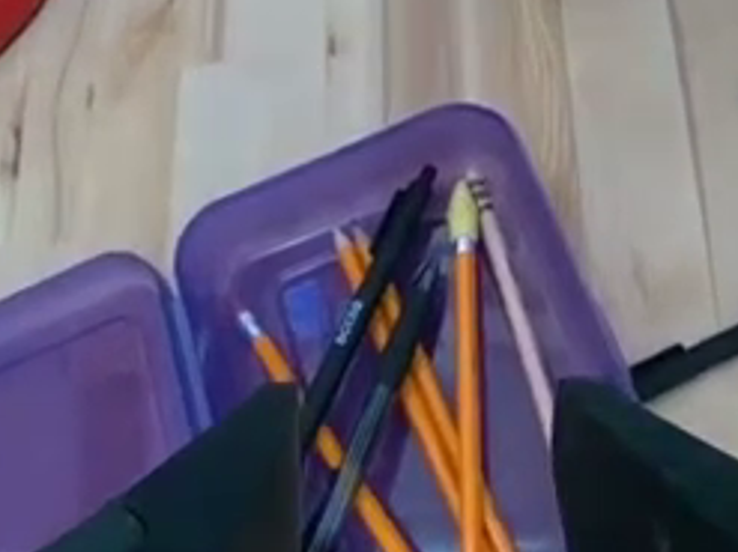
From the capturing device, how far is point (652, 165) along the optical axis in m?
0.384

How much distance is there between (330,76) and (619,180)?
0.136 meters

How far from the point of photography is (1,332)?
0.410 m

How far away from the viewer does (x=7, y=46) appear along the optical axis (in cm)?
47.7

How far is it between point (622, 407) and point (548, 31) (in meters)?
0.344

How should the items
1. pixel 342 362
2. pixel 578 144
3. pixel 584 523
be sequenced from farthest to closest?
pixel 578 144 > pixel 342 362 > pixel 584 523

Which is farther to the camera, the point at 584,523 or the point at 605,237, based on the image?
the point at 605,237

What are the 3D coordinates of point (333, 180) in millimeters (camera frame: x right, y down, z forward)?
(-15, -40, 399)

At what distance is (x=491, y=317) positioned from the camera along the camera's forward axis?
0.369 m

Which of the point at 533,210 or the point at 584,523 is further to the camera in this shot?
the point at 533,210

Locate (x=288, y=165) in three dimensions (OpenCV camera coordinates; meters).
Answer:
(-0.035, -0.048, 0.419)

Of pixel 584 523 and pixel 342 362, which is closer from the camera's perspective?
pixel 584 523

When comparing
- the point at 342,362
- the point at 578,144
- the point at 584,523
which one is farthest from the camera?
the point at 578,144

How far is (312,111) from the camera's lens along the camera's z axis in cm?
42.6

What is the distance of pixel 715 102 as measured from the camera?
389 millimetres

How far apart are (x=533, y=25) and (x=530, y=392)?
165mm

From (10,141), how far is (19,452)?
6.00 inches

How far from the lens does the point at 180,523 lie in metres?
0.071

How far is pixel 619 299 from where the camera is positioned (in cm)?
36.6

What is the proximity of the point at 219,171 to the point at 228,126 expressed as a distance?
22 millimetres

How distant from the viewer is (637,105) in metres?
0.395

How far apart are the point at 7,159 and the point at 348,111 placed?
0.164 meters

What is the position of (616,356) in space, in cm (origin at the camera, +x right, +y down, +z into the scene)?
(8.3, 2.7, 32.8)
